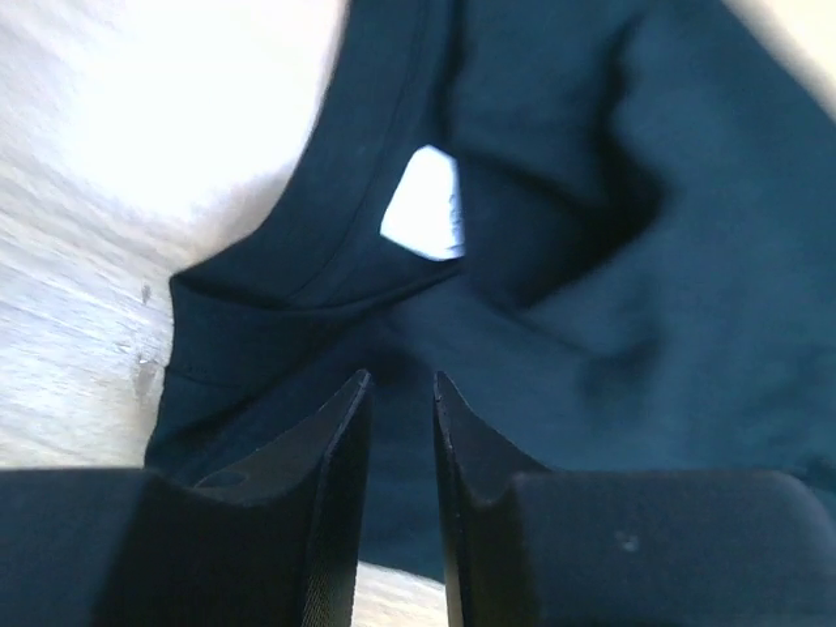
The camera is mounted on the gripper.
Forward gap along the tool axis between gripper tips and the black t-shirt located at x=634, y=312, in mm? 40 millimetres
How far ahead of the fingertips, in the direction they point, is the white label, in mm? 54 millimetres
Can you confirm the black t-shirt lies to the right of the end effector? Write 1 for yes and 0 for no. 1
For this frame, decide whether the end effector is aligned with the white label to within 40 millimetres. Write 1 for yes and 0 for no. 1
